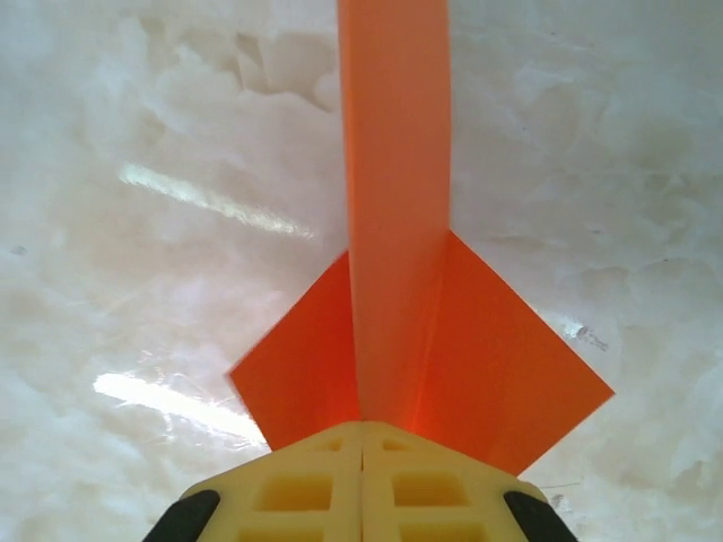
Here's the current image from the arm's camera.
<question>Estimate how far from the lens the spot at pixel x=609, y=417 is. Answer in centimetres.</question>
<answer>About 18.3 cm</answer>
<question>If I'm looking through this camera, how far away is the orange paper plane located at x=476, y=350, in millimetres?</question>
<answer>About 151 mm</answer>
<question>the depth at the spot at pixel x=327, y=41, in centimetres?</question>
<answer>About 16.7 cm</answer>
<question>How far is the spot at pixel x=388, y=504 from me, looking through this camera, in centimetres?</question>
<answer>About 6.0 cm</answer>
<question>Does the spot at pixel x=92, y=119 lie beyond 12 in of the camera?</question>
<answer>No</answer>
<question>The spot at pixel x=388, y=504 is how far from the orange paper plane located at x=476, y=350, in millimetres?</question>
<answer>About 98 mm</answer>
